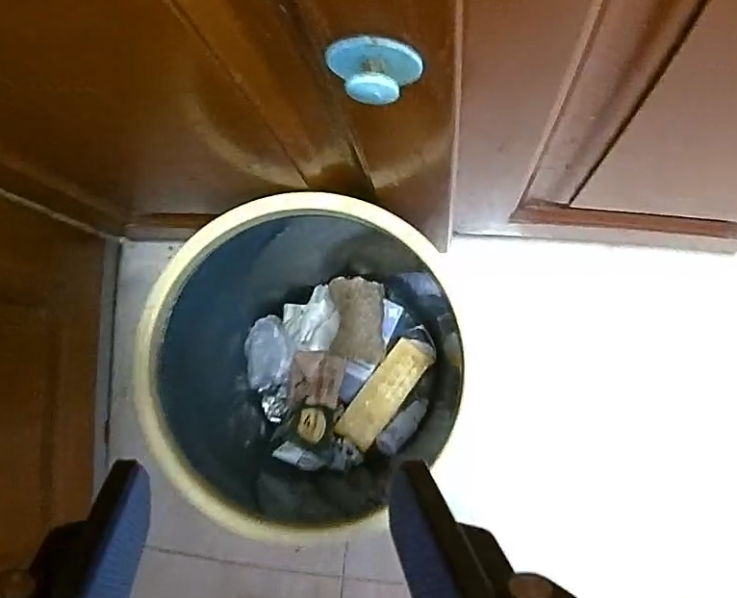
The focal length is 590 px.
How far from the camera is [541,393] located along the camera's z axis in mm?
594

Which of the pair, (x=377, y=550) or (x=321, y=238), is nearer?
(x=321, y=238)

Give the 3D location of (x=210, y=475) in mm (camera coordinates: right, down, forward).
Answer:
(-115, 132, 414)

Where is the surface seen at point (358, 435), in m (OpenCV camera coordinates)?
(-0.008, 0.130, 0.556)

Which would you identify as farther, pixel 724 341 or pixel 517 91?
pixel 724 341

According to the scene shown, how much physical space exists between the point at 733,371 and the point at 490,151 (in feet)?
1.464

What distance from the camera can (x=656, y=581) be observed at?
0.560 m

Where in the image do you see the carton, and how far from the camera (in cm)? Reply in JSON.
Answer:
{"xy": [383, 388], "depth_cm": 56.5}

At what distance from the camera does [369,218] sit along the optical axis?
0.401m

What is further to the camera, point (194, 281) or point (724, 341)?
point (724, 341)

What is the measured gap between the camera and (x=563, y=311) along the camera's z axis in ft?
1.966

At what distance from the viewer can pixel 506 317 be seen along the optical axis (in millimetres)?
605

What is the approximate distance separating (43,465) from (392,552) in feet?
1.222

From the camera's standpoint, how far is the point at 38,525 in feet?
1.559

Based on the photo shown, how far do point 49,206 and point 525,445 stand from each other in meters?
0.528

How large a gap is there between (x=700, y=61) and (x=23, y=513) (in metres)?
0.606

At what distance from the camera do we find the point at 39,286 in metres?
0.489

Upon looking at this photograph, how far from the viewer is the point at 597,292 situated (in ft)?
1.959
